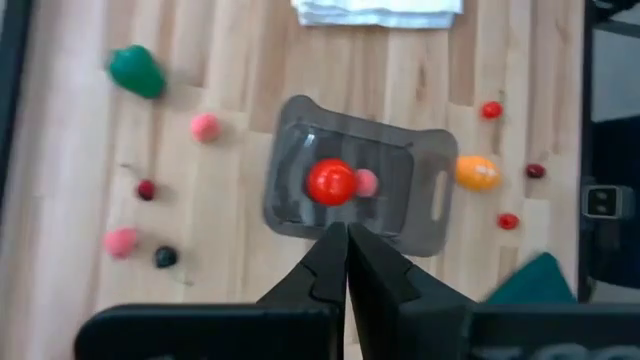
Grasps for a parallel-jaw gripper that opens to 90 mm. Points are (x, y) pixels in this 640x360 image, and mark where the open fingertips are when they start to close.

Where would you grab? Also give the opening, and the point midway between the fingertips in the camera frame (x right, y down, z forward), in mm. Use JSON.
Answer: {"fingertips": [[120, 217], [133, 267]], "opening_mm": 56, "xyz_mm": [-213, 65, 351]}

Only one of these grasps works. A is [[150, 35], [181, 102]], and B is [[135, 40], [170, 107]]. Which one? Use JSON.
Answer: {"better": "B", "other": "slips"}

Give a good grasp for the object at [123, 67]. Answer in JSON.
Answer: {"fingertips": [[115, 97], [167, 59]]}

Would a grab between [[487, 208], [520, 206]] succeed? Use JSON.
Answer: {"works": false, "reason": "slips"}

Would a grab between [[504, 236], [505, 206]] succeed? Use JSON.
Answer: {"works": true}

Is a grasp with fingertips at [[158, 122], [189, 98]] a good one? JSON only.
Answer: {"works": false, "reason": "misses"}

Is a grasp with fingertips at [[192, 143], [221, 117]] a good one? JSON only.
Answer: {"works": true}

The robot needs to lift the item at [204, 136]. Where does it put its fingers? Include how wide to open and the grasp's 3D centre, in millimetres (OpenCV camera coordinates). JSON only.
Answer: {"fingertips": [[186, 138], [227, 119]], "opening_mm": 51, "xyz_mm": [-134, -63, 376]}

